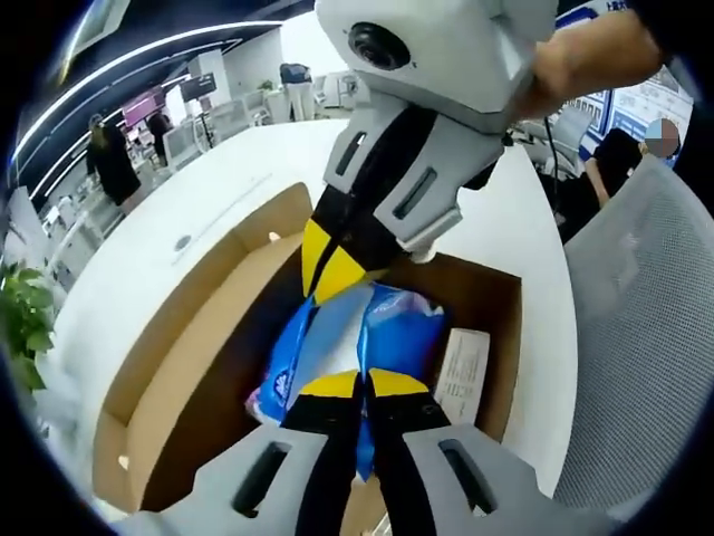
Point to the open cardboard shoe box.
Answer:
[167,369]

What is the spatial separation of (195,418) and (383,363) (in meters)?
0.121

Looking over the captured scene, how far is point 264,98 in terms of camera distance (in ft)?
9.623

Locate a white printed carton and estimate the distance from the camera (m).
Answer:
(462, 366), 0.121 m

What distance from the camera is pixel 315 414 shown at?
6.8cm

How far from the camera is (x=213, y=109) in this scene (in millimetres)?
2065

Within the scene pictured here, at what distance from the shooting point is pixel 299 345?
131 mm

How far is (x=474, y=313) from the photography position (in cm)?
16.1

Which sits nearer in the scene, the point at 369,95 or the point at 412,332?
the point at 369,95

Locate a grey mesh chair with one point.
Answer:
(636,335)

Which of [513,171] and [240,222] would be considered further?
[513,171]

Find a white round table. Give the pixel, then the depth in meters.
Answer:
[223,184], 0.473 meters

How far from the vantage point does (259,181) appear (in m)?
0.447

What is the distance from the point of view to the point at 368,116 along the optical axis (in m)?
0.103

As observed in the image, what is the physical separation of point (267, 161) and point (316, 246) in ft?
1.728

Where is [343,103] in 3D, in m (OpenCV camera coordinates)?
(-0.471, -3.348, 4.029)

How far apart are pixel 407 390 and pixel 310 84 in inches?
172.34

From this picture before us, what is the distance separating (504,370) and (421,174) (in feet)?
0.364

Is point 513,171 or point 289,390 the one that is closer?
point 289,390

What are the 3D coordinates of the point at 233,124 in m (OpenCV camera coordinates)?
(-1.653, -1.763, 2.221)

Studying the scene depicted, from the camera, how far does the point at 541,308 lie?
205 mm
